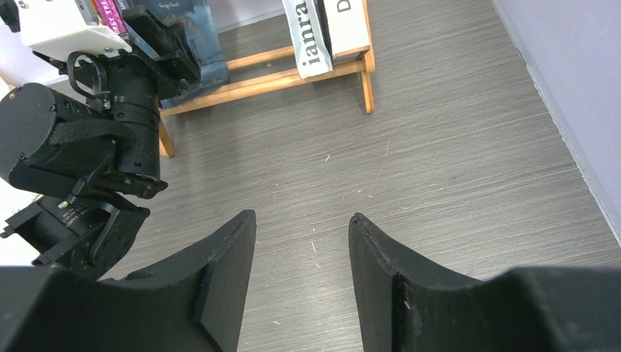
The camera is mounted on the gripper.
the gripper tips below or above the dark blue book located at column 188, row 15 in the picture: below
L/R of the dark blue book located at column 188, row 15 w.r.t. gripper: left
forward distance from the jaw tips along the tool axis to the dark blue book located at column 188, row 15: 39.6 cm
